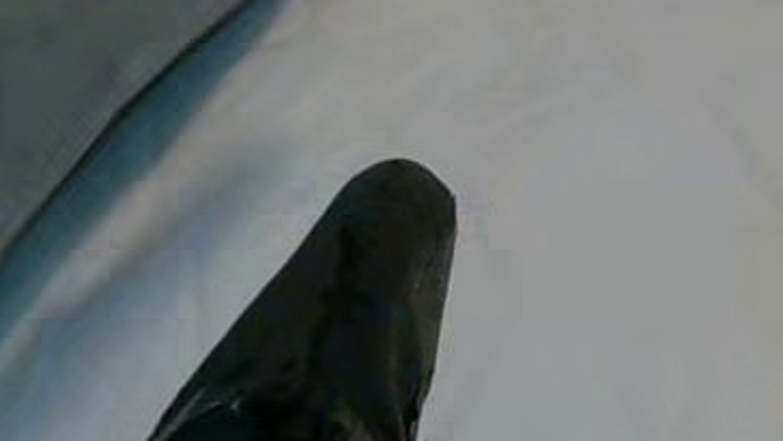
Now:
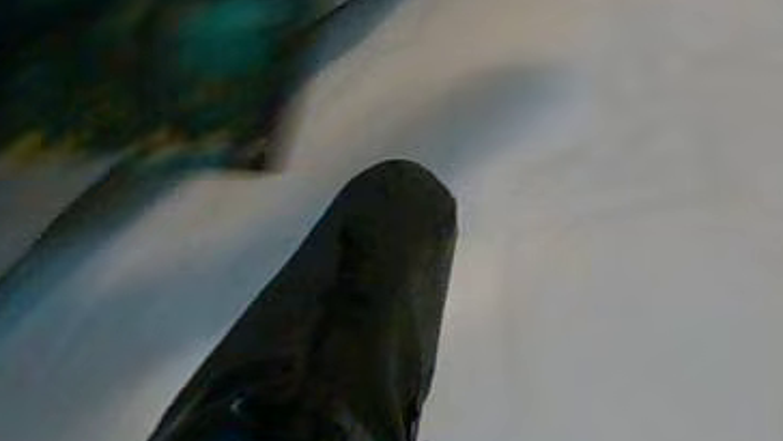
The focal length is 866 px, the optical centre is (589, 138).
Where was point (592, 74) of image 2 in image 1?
[483, 13]
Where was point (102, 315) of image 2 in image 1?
[80, 303]
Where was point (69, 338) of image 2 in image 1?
[54, 330]
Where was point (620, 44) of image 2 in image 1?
out of view
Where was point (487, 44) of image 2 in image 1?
[380, 10]
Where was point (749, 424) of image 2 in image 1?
[691, 232]
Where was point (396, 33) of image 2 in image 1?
[292, 19]
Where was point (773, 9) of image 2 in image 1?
out of view
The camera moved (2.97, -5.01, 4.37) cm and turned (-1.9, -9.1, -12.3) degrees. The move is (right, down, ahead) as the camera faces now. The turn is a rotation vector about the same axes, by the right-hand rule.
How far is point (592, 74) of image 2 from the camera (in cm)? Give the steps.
In image 1: (483, 13)
Lens distortion: small
With the camera's turn undone = (483, 13) rotated by (1.9, 9.1, 12.3) degrees = (652, -21)
Parallax in y = -21 - 74 = -95 px
Pixels from centre = -21 - 138 = -159 px
Depth = (focal length * move down - pixels from centre * move ahead) / parallax = (866 * (-5.01) - (-159) * 4.37) / (-95) = (-4338.66 - (-694.83)) / (-95) = -3643.83 / (-95) = 38.4 cm
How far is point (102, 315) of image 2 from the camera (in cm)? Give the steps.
In image 1: (80, 303)
Lens distortion: small
With the camera's turn undone = (80, 303) rotated by (1.9, 9.1, 12.3) degrees = (233, 173)
Parallax in y = 173 - 315 = -142 px
Pixels from centre = 173 - 138 = 35 px
Depth = (focal length * move down - pixels from centre * move ahead) / parallax = (866 * (-5.01) - 35 * 4.37) / (-142) = (-4338.66 - 152.95) / (-142) = -4491.61 / (-142) = 31.6 cm
